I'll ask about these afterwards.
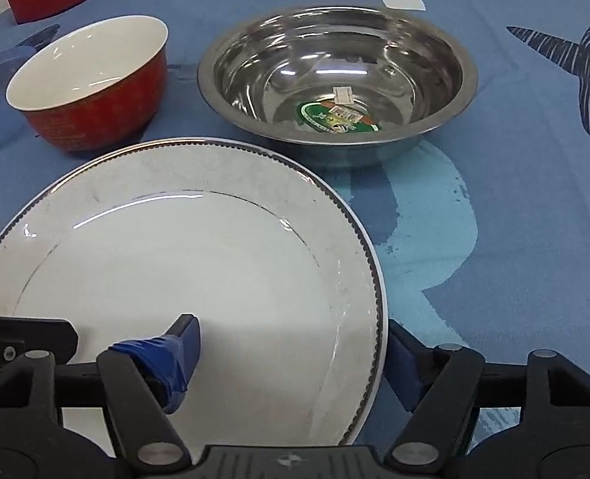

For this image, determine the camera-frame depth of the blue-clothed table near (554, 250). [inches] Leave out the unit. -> 7.4
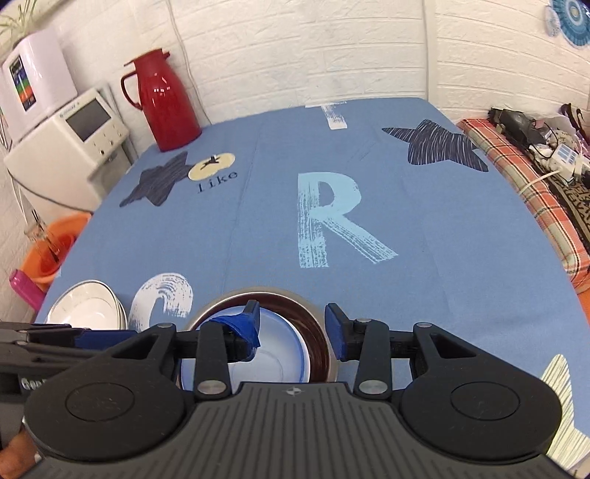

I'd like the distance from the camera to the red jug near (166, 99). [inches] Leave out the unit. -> 24.2
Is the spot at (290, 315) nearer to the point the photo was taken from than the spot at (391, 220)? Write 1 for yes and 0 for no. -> 1
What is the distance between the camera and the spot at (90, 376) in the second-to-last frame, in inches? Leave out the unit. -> 3.3
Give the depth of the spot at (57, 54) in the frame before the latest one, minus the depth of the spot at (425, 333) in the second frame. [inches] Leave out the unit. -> 6.8
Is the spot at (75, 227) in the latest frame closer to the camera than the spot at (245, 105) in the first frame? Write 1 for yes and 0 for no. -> 0
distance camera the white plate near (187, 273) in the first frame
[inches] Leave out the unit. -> 6.7
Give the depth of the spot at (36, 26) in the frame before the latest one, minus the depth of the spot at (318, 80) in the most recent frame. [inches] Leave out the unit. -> -10.0
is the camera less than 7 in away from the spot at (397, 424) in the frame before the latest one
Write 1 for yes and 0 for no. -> 1
